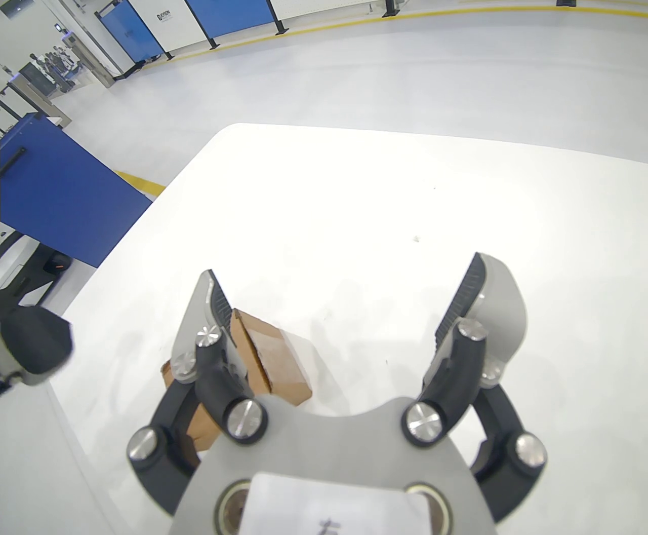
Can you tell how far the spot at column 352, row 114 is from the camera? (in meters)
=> approx. 1.656 m
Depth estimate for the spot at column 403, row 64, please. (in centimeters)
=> approx. 180.2 cm
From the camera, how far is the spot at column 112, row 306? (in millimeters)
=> approx. 370 mm
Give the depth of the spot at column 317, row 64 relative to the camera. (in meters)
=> approx. 2.236 m
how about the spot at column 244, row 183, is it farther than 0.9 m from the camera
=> no
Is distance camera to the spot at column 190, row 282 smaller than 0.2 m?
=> no
